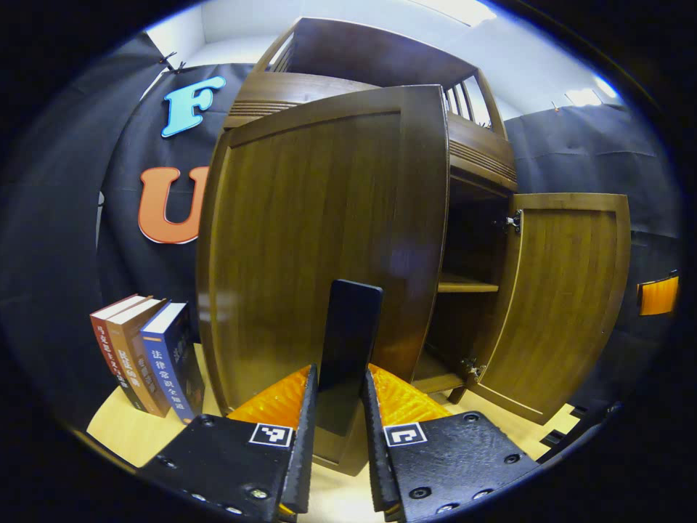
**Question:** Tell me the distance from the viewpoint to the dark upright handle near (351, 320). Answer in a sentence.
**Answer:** Relative to the camera, the dark upright handle near (351, 320) sits at a depth of 11.9 cm.

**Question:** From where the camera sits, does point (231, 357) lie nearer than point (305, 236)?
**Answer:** No.

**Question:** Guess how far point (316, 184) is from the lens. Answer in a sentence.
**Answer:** The estimated depth of point (316, 184) from the camera is 16.3 cm.

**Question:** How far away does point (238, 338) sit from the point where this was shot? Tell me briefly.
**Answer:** The distance between the lens and point (238, 338) is 22.2 cm.

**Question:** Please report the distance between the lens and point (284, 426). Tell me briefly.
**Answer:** Point (284, 426) lies at roughly 6.4 cm from the camera.

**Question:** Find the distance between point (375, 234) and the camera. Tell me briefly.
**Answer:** From the lens, point (375, 234) is about 14.1 cm away.

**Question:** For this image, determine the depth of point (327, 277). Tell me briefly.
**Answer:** The distance between the lens and point (327, 277) is 15.9 cm.

